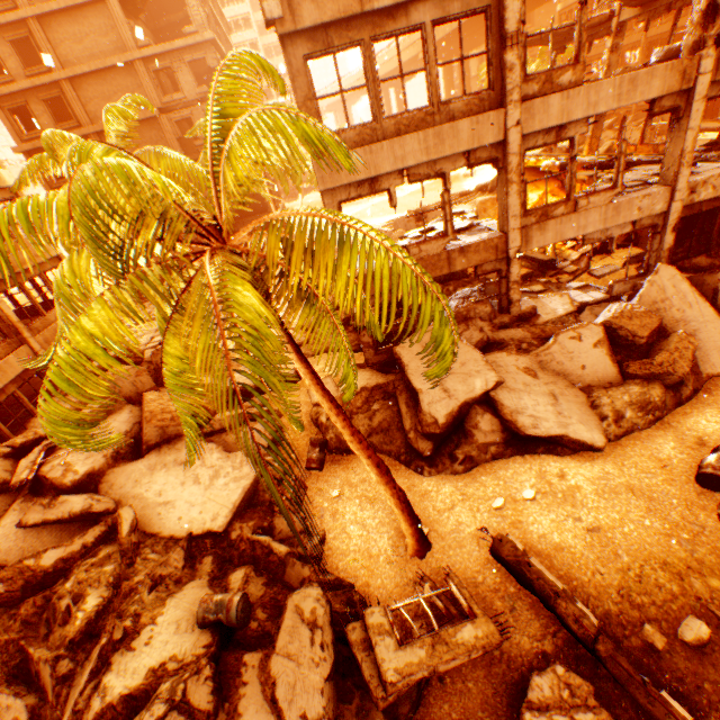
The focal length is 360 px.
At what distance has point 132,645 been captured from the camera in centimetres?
628

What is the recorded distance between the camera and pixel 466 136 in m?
8.86

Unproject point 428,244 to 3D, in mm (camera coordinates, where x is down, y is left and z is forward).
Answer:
(-3238, -1911, 10109)

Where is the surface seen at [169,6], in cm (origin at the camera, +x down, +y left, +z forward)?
(-2956, 1593, 3008)

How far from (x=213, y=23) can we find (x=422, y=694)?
39.5 metres

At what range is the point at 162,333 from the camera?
600 cm

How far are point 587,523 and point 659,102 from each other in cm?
1062

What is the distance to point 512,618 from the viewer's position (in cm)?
615

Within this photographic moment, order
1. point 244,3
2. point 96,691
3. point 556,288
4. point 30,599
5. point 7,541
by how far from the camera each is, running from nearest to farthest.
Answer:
point 96,691
point 30,599
point 7,541
point 556,288
point 244,3

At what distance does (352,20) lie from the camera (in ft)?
24.8

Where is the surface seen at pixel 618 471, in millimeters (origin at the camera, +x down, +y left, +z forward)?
(2417, -5575, 7773)

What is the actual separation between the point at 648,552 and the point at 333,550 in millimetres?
6170

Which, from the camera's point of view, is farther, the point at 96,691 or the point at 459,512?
the point at 459,512

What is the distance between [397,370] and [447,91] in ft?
211

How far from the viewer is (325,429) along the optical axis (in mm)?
11133

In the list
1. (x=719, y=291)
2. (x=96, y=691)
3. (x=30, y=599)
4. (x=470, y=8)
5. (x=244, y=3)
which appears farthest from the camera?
(x=244, y=3)

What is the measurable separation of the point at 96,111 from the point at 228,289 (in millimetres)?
32160

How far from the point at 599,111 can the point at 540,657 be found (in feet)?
38.9

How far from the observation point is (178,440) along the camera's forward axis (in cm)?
1080

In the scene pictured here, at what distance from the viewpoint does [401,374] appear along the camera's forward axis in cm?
1069

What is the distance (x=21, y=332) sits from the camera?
1373cm

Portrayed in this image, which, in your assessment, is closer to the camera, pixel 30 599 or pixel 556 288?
pixel 30 599

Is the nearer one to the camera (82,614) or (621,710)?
(621,710)
